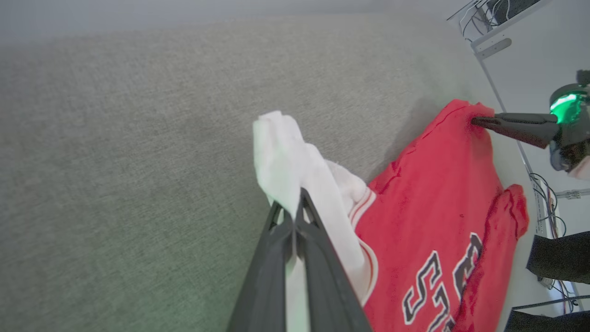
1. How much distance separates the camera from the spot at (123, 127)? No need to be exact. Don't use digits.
Fourteen centimetres.
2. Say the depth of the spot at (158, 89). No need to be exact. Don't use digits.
Sixteen centimetres.
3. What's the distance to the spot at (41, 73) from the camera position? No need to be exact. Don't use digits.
Thirteen centimetres.
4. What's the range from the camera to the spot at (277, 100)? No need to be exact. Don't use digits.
Nineteen centimetres.
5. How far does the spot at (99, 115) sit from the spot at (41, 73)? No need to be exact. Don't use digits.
Four centimetres.
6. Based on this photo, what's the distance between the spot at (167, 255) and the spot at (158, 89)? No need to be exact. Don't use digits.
Eleven centimetres.
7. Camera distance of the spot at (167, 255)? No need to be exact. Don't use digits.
Thirteen centimetres.
